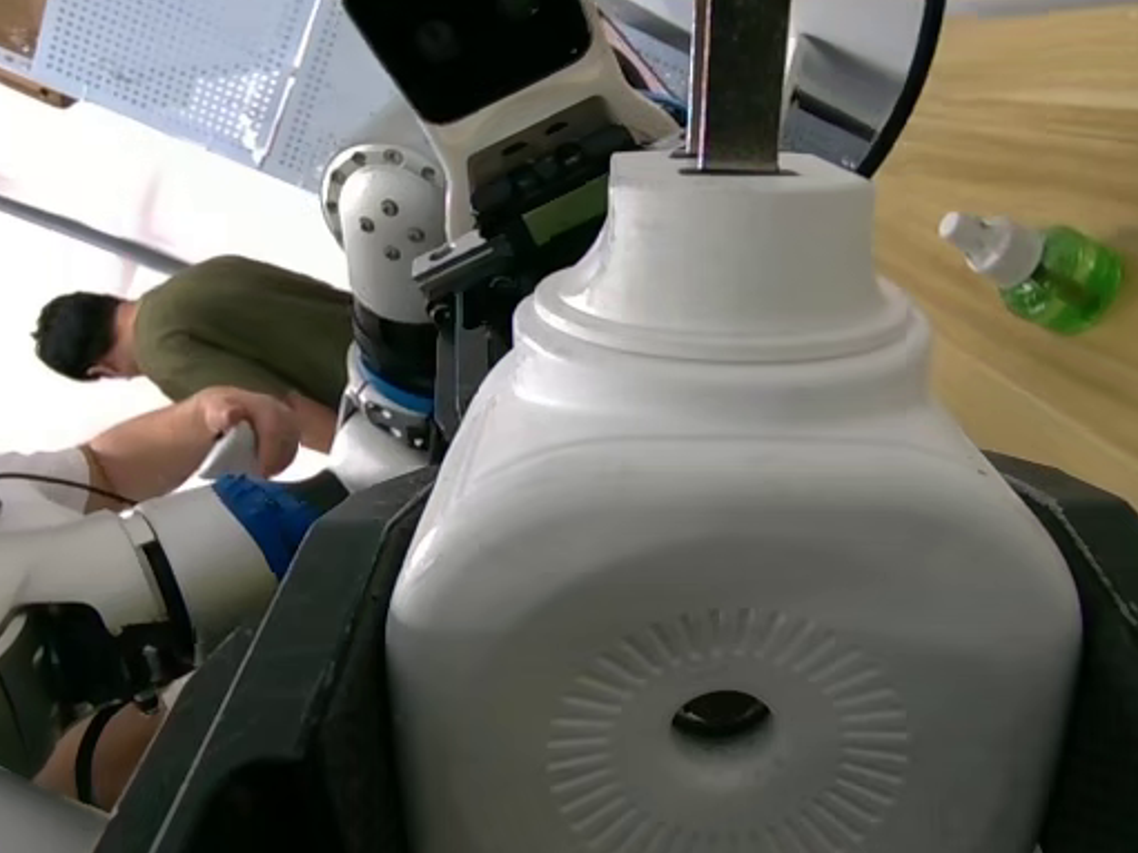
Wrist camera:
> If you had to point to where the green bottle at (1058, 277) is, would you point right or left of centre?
right
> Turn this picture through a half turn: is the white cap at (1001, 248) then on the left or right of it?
left
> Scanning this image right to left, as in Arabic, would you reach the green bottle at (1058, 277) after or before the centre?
before
